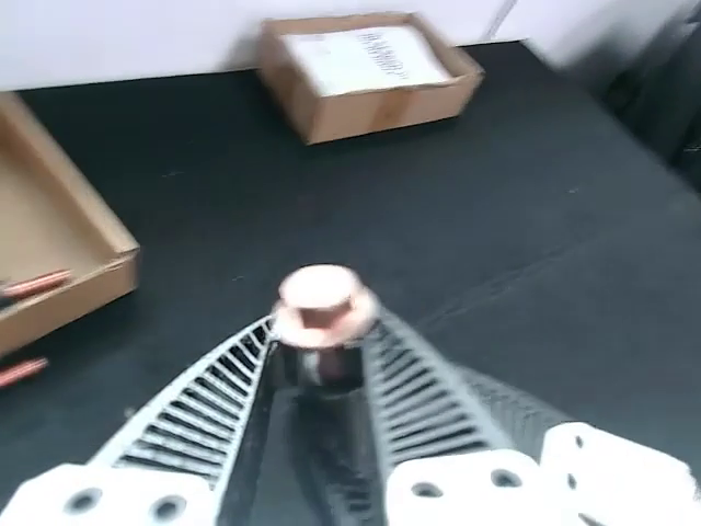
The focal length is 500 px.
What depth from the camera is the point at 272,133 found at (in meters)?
0.386

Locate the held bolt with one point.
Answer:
(321,298)

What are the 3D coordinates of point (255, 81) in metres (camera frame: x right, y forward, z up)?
(-0.069, 0.406, 0.142)

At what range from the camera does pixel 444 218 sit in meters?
0.390

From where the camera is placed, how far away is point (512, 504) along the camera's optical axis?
70mm

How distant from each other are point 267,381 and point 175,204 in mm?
252

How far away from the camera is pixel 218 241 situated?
32.9 cm

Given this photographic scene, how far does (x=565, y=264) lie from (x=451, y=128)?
0.151 m

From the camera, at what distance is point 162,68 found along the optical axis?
1.360 feet

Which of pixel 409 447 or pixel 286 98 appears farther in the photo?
pixel 286 98

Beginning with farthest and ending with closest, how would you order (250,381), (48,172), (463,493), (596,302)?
(596,302), (48,172), (250,381), (463,493)

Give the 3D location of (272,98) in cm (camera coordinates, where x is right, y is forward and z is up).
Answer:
(-5.6, 40.6, 12.8)

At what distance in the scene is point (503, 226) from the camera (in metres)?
0.402

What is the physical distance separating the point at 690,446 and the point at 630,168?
10.28 inches

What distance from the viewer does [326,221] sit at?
1.179ft

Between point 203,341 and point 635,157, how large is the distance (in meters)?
0.448

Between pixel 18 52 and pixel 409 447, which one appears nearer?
pixel 409 447

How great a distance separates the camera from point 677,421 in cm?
35.0
